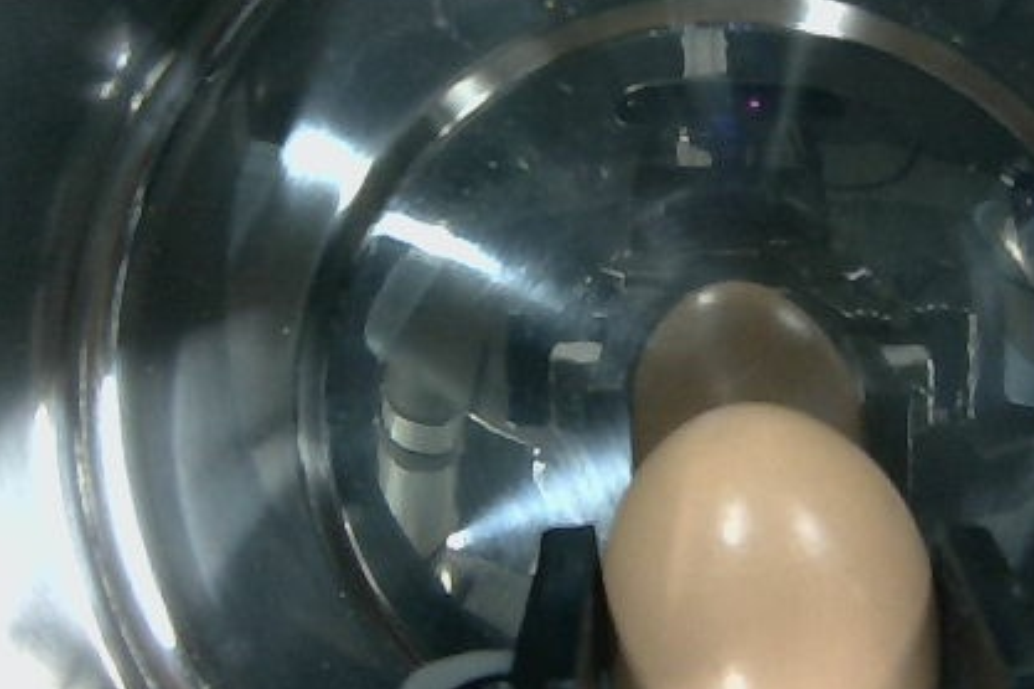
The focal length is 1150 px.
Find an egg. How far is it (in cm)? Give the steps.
Location: (762, 566)
Edge pixels: (606, 588), (933, 588)
Apparent size = 933 - 606 = 327 px
True size ~ 3.7 cm
Distance from the camera = focal length * true size / apparent size = 1150 * 3.7 / 327 = 13.0 cm
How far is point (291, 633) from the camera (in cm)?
17.7
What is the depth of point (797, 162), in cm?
17.7
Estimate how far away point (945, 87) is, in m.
0.175
